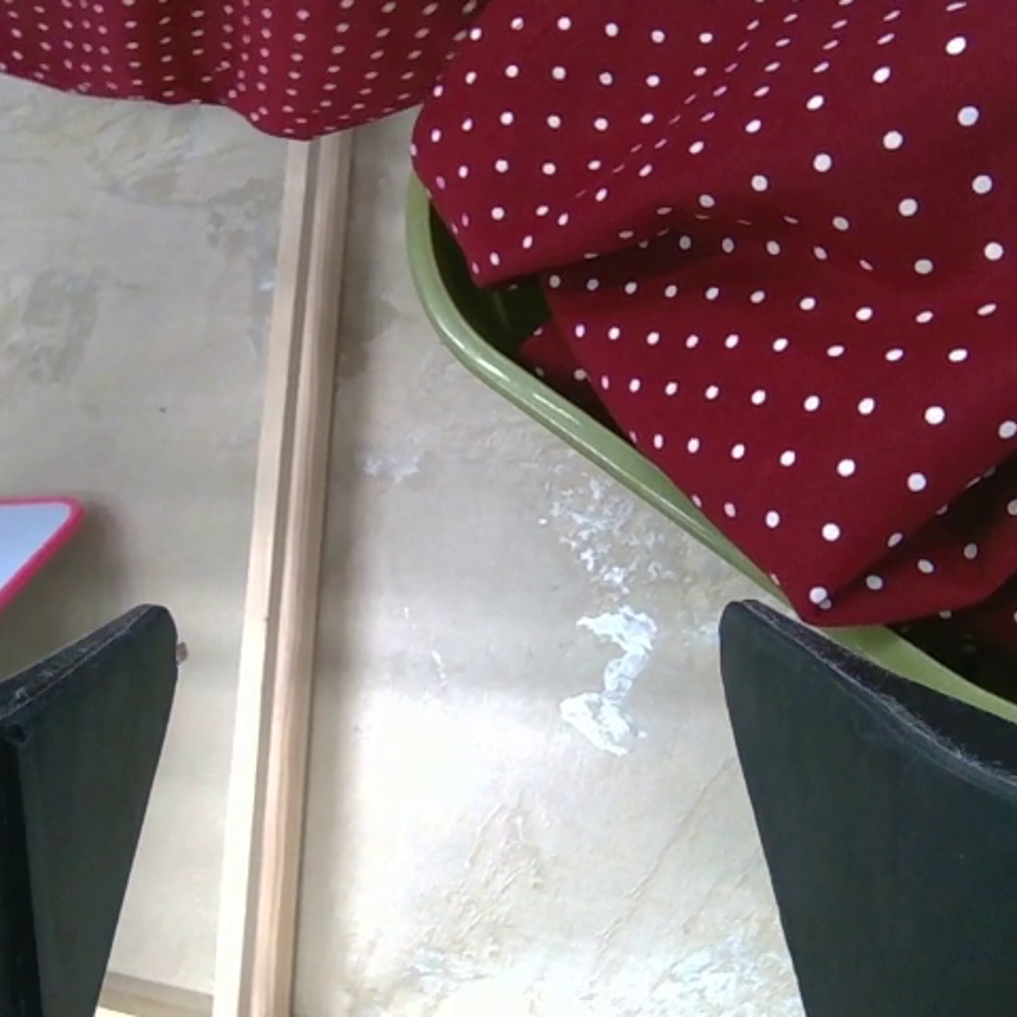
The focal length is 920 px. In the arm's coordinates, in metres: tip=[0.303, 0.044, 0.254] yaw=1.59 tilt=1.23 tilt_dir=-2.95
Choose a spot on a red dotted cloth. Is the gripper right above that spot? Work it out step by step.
Red dotted cloth: at (922, 234)
Where the gripper would land: (732, 724)
Gap right in the image ≈ 0.080 m
Gap up in the image ≈ 0.072 m
Image right, in the arm's axes = (cos(yaw), sin(yaw)) = (cos(1.59), sin(1.59)) = (-0.019, 1.000)
Image up, in the arm's axes = (-sin(yaw), cos(yaw)) = (-1.000, -0.019)
Move = gap right × image right + gap up × image up = 0.080 × (-0.019, 1.000) + 0.072 × (-1.000, -0.019) = (-0.074, 0.079) m
Target = tip + move = (0.303, 0.044) + (-0.074, 0.079) = (0.229, 0.123) m
Length of the move = √((-0.074)² + 0.079²) = 0.108 m
Lined up (within 0.02 m)? 0.108 ≥ 0.02, so no
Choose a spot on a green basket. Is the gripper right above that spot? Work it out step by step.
Green basket: at (486, 318)
Where the gripper would land: (732, 724)
Gap right in the image ≈ -0.029 m
Gap up in the image ≈ 0.104 m
Image right, in the arm's axes = (cos(yaw), sin(yaw)) = (cos(1.59), sin(1.59)) = (-0.019, 1.000)
Image up, in the arm's axes = (-sin(yaw), cos(yaw)) = (-1.000, -0.019)
Move = gap right × image right + gap up × image up = -0.029 × (-0.019, 1.000) + 0.104 × (-1.000, -0.019) = (-0.103, -0.031) m
Target = tip + move = (0.303, 0.044) + (-0.103, -0.031) = (0.200, 0.013) m
Length of the move = √((-0.103)² + (-0.031)²) = 0.108 m
Lined up (within 0.02 m)? 0.108 ≥ 0.02, so no
